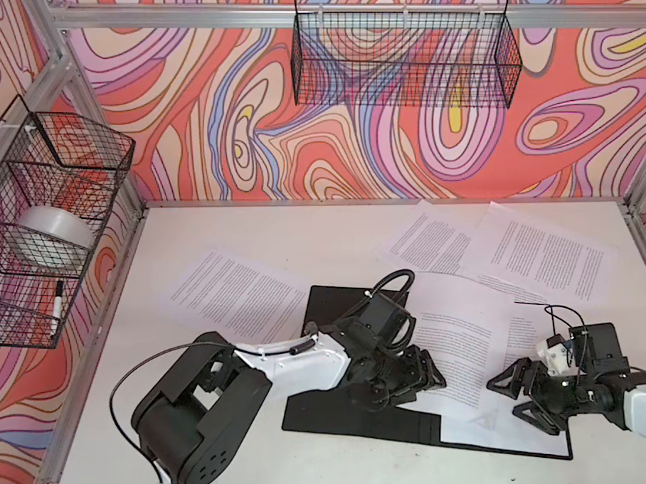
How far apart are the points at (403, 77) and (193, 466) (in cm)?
82.7
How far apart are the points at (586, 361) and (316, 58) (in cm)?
72.4
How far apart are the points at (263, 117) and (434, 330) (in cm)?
56.7
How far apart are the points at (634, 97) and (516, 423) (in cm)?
71.7
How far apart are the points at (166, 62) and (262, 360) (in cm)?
72.0
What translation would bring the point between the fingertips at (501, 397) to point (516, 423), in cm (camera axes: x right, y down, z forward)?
2.4, 4.3, -0.6
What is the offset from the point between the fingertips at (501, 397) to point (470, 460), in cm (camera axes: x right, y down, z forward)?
-5.9, 9.7, -2.6
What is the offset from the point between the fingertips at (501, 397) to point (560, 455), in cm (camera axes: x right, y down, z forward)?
8.6, 8.4, -4.1
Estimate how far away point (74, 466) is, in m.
0.854
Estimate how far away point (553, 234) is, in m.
1.179
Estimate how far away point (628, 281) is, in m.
1.108
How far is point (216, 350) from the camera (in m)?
0.520
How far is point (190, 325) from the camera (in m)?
1.021
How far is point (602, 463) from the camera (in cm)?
86.2
